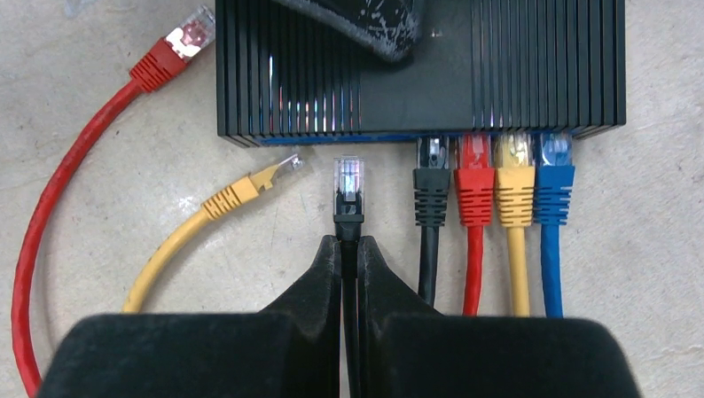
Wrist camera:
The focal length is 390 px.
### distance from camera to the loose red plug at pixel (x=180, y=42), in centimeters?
Around 15.1 centimeters.

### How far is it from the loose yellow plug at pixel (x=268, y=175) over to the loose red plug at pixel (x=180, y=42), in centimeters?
About 6.3 centimeters apart.

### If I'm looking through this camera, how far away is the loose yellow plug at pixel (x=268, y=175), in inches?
Depth: 5.8 inches.

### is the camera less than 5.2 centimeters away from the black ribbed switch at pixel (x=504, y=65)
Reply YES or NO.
NO

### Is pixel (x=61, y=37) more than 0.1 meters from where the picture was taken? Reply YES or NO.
YES

